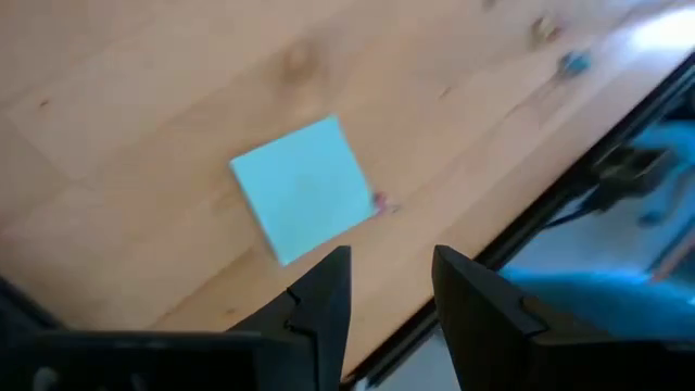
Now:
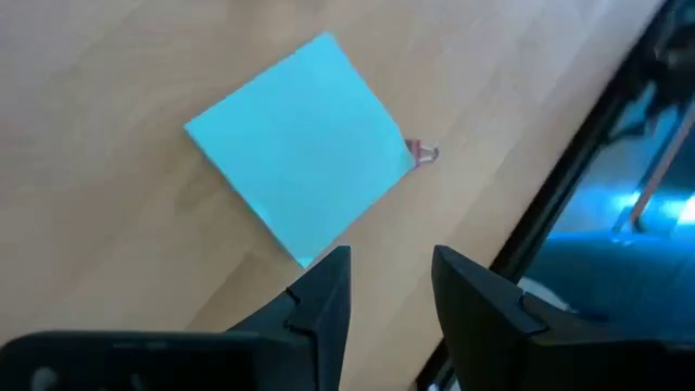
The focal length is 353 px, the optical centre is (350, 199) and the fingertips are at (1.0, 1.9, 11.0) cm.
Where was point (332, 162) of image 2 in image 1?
[318, 200]
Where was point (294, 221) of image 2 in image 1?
[285, 233]
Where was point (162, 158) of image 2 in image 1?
[210, 178]
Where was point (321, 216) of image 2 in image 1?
[304, 233]
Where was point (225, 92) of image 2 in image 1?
[259, 145]
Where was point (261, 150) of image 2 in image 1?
[273, 184]
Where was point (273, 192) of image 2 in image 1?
[274, 212]
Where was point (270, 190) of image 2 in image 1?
[273, 211]
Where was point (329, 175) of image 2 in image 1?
[315, 208]
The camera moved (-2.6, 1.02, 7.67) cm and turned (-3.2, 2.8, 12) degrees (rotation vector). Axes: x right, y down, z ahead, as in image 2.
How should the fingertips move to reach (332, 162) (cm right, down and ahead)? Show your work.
In image 1: (318, 200)
Lens distortion: small
Without the rotation = (318, 200) rotated by (3.2, -2.8, -12) degrees = (299, 189)
Disparity in x = 299 - 332 = -33 px
Pixels from centre = 299 - 350 = -51 px
Depth = (focal length * move right - pixels from centre * move ahead) / disparity = (353 * (-2.6) - (-51) * 7.67) / (-33) = (-917.8 - (-391.17)) / (-33) = -526.63 / (-33) = 16.0 cm
Right of the camera = (x - centre x) * depth / focal length = (332 - 350) * 16.0 / 353 = -0.8 cm
Down from the camera = (y - centre y) * depth / focal length = (162 - 199) * 16.0 / 353 = -1.7 cm
Offset = (right, down, depth) - fingertips = (-0.8, -1.7, 16.0) - (1.0, 1.9, 11.0) = (-1.8, -3.6, 5.0) cm
Is that point where the fingertips would close? no
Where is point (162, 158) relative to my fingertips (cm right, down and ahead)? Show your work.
In image 1: (210, 178)
Lens distortion: small
Without the rotation = (210, 178) rotated by (3.2, -2.8, -12) degrees = (186, 190)
Disparity in y = 190 - 158 = 32 px
Pixels from centre = 190 - 199 = -9 px
Depth = (focal length * move down - pixels from centre * move ahead) / disparity = (353 * 1.02 - (-9) * 7.67) / 32 = (360.06 - (-69.03)) / 32 = 429.09 / 32 = 13.4 cm
Right of the camera = (x - centre x) * depth / focal length = (162 - 350) * 13.4 / 353 = -7.1 cm
Down from the camera = (y - centre y) * depth / focal length = (158 - 199) * 13.4 / 353 = -1.6 cm
Offset = (right, down, depth) - fingertips = (-7.1, -1.6, 13.4) - (1.0, 1.9, 11.0) = (-8.1, -3.5, 2.4) cm
Is that point where the fingertips would close? no
